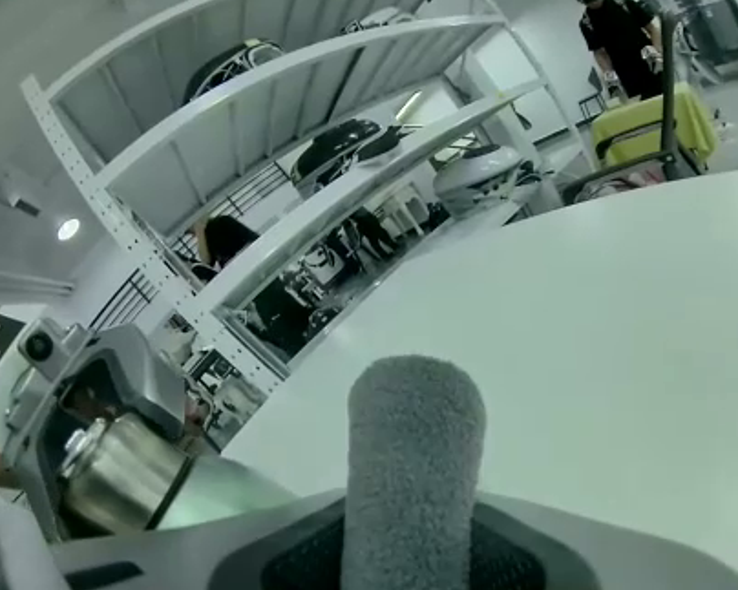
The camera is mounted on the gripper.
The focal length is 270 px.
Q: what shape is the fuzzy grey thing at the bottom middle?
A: It's an upright cylinder-like shape with a rounded top.
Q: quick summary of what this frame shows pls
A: A wrist or gripper camera view over a pale table with a fuzzy grey object at the bottom, a metallic container at the left, and white shelving and people in a workspace behind.
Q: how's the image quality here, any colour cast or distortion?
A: It's a bit soft, with a greenish tint and strong wide-angle distortion.
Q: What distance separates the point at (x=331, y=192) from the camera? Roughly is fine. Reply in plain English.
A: It's about 75 centimetres away.
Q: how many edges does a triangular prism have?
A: 9 edges
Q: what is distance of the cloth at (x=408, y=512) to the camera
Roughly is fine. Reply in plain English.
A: Its depth is about 5 centimetres.
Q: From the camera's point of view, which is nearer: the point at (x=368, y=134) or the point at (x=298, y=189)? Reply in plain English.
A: The point at (x=368, y=134).
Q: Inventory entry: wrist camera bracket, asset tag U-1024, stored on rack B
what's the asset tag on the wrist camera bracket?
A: U-1024
